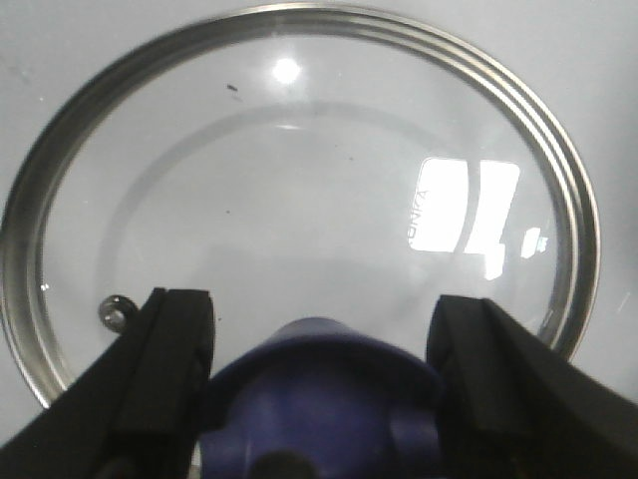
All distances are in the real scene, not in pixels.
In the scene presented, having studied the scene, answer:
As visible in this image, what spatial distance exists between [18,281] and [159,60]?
0.078 m

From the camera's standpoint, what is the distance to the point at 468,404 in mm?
83

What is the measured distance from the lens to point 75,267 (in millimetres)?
179

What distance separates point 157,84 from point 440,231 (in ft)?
0.379

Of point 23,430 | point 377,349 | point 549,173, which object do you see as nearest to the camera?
point 23,430

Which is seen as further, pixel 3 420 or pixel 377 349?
pixel 3 420

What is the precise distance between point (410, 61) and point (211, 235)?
94 millimetres

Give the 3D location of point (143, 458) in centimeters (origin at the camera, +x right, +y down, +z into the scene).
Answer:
(-2.7, 3.7, 7.6)

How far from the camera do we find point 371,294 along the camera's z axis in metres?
0.199

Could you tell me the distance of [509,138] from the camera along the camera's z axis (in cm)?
17.9

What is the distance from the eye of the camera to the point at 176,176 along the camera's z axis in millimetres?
174

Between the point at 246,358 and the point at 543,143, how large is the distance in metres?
0.106

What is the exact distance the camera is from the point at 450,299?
0.109 m

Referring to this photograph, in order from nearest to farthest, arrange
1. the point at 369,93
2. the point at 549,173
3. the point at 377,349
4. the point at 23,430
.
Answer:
the point at 23,430 → the point at 377,349 → the point at 549,173 → the point at 369,93

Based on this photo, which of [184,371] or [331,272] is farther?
[331,272]

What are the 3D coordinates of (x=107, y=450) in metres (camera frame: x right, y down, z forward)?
(-0.031, 0.034, 0.072)

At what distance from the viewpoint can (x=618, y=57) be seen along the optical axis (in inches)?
6.76

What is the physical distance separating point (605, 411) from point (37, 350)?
14.7 centimetres

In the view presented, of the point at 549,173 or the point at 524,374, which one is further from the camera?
the point at 549,173

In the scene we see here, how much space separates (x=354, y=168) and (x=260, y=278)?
0.057m

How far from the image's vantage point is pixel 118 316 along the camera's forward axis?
0.183 metres

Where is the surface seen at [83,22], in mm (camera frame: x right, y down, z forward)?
(-74, -61, 154)

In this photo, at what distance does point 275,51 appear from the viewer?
6.32 inches
